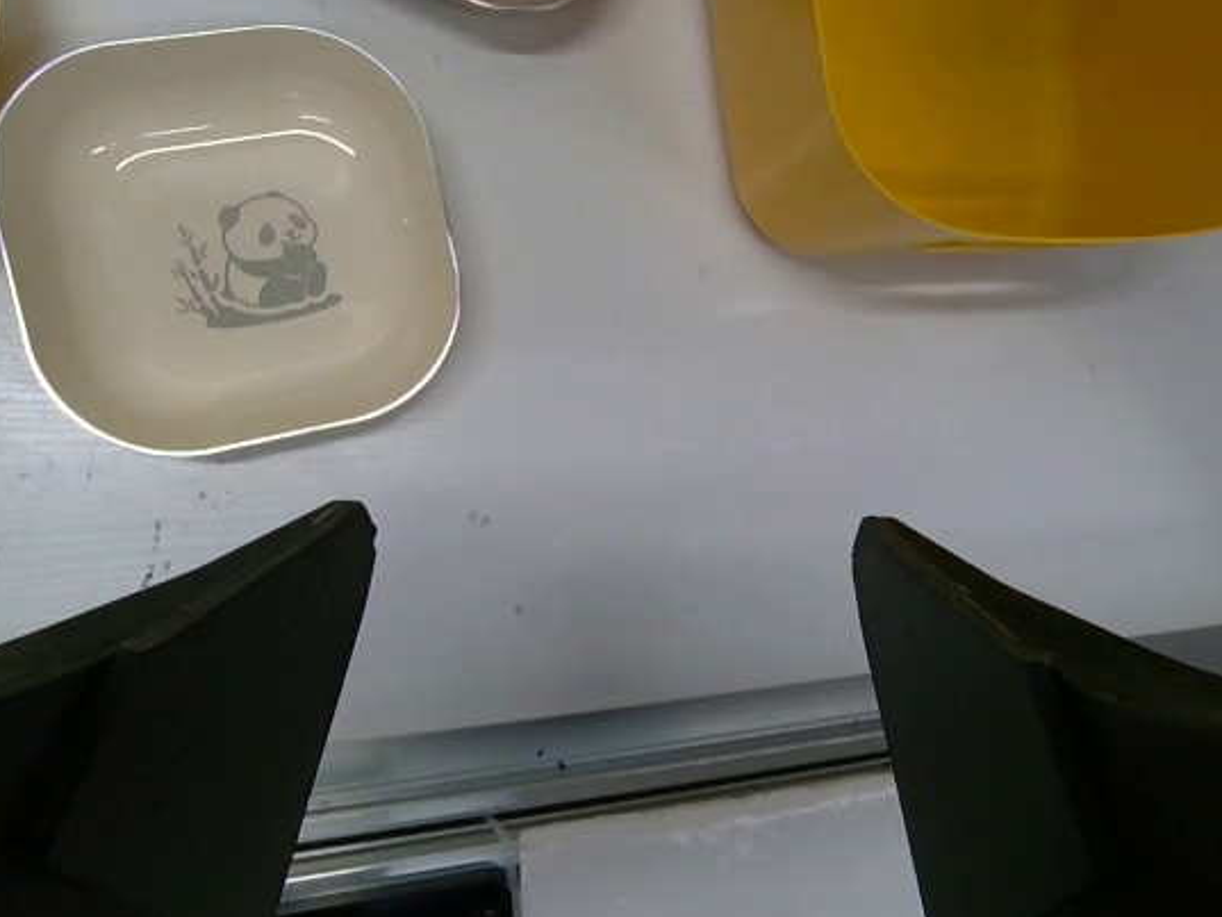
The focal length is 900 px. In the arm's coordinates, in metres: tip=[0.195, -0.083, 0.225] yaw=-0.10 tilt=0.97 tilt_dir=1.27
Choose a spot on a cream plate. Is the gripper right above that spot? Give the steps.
Cream plate: at (224, 237)
Where the gripper would land: (473, 496)
Offset right in the image ≈ -0.096 m
Offset up in the image ≈ 0.098 m
Image right, in the arm's axes = (cos(yaw), sin(yaw)) = (cos(-0.10), sin(-0.10)) = (0.995, -0.100)
Image up, in the arm's axes = (-sin(yaw), cos(yaw)) = (0.100, 0.995)
Move = offset right * image right + offset up * image up = -0.096 * (0.995, -0.100) + 0.098 * (0.100, 0.995) = (-0.086, 0.107) m
New position = tip + move = (0.195, -0.083) + (-0.086, 0.107) = (0.109, 0.024) m
Length of the move = sqrt((-0.086)^2 + 0.107^2) = 0.137 m
Lined up (within 0.02 m)? 0.137 >= 0.02, so no
